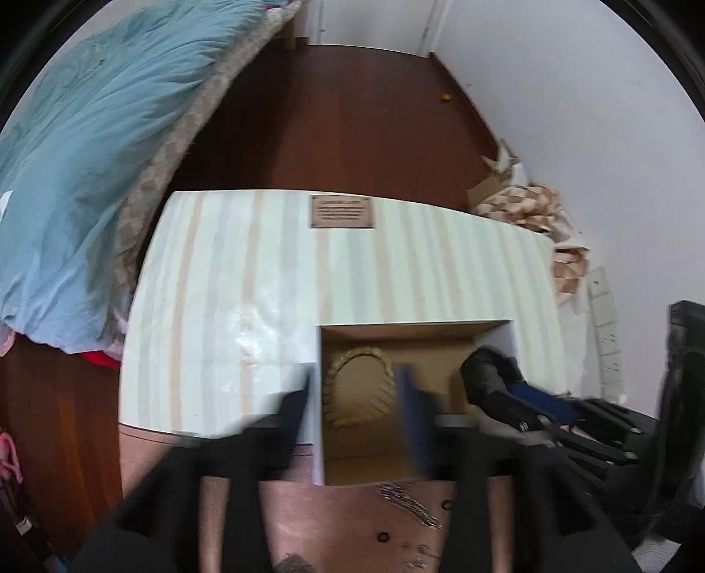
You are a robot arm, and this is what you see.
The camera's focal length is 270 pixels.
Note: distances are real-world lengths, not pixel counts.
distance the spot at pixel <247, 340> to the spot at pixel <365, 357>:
12 cm
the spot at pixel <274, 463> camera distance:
7 cm
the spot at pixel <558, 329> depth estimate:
30 cm
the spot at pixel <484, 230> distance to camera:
33 cm
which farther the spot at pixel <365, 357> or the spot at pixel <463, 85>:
The spot at pixel <463, 85>
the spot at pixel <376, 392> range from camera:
25 cm
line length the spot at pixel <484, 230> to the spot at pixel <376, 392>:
26 cm
